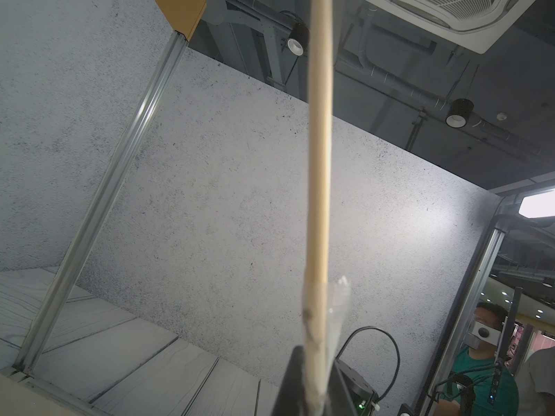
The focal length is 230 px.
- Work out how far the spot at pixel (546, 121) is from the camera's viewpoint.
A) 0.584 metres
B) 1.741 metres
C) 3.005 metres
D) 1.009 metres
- B) 1.741 metres
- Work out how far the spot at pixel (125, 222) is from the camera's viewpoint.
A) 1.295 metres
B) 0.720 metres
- B) 0.720 metres
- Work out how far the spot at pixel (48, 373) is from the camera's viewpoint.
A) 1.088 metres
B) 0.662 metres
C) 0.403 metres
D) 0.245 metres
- B) 0.662 metres
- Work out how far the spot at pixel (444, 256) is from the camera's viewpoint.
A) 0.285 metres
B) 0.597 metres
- B) 0.597 metres
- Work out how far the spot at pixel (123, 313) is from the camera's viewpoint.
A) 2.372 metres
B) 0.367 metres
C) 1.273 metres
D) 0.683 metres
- D) 0.683 metres
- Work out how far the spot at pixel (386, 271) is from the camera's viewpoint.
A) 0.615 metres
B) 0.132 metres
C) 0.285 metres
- A) 0.615 metres
